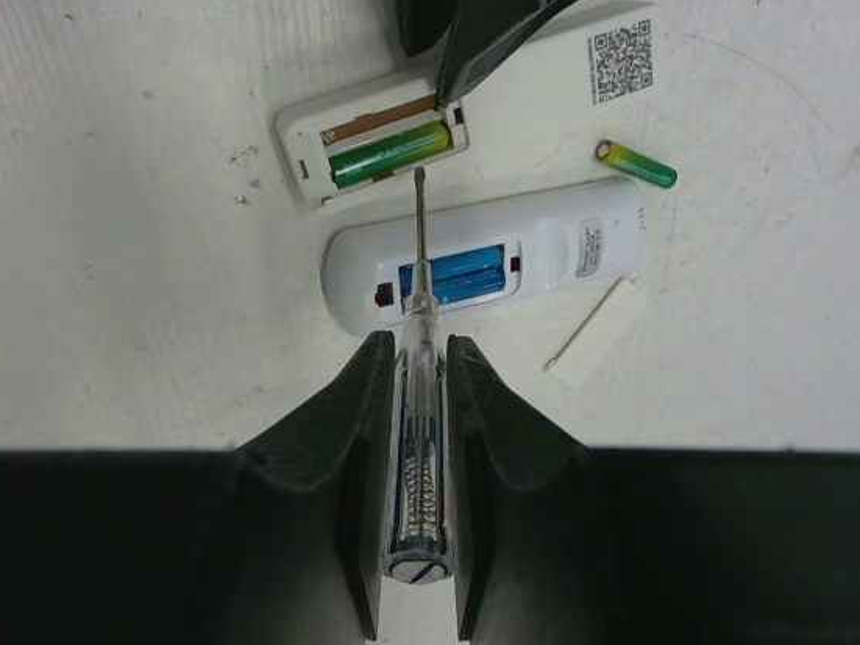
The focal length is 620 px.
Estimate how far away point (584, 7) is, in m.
0.237
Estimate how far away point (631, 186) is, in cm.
26.9
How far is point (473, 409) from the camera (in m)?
0.094
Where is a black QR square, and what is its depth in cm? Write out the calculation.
Location: (618, 52)
Edges: (619, 28), (624, 95)
Size in the image = √((624 - 619)² + (95 - 28)²) = 67 px
Actual size ≈ 2.5 cm
Distance = focal length × actual size / size in the image = 620 × 2.5 / 67 = 23.1 cm
